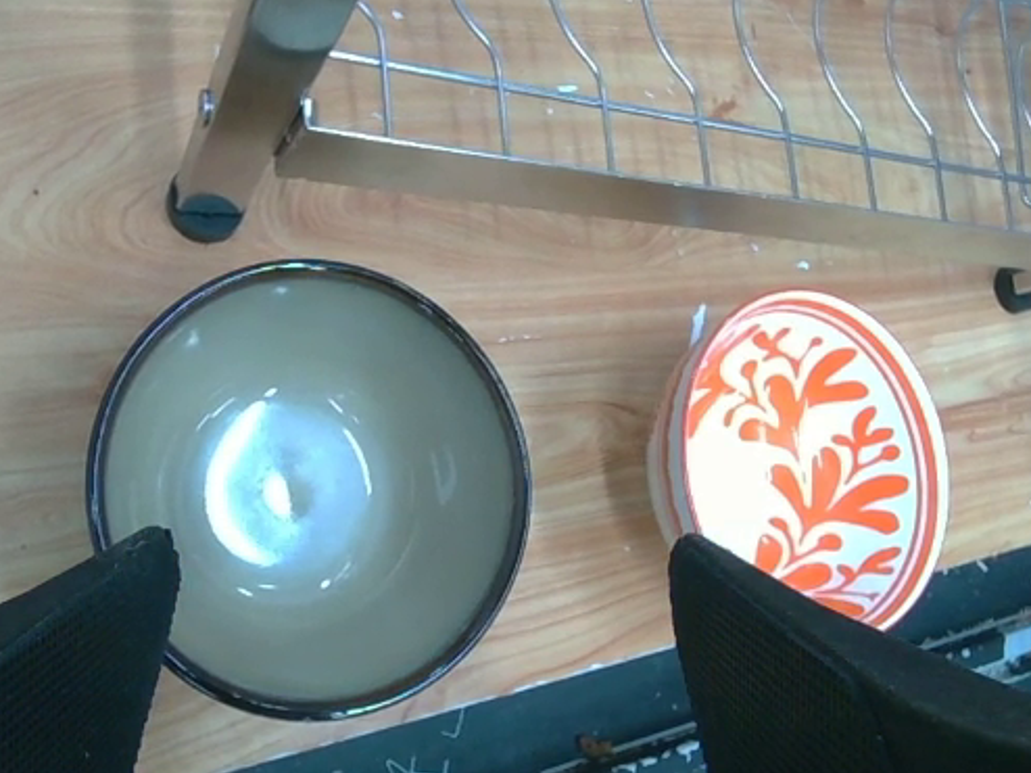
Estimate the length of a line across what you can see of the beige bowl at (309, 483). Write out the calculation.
True span ≈ 11.1 cm
Edges: (188, 293), (434, 679)
Span in pixels = √((434 − 188)² + (679 − 293)²) = 458 px
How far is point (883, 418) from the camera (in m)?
0.317
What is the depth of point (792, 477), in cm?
33.3
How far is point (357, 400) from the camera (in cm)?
26.2
